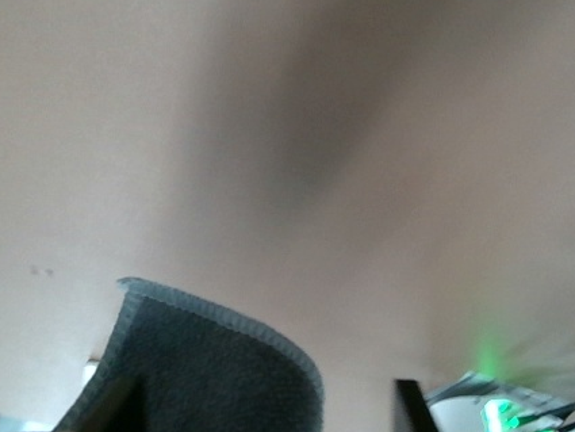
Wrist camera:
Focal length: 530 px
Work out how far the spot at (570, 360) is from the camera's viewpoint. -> roughly 73.3 centimetres
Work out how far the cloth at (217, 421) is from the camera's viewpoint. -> roughly 15.3 centimetres
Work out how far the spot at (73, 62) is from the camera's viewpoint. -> roughly 46.2 centimetres
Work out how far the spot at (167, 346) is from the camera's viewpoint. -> roughly 16.8 centimetres
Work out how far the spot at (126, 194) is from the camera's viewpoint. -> roughly 58.4 centimetres
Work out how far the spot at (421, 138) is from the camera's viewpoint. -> roughly 47.3 centimetres
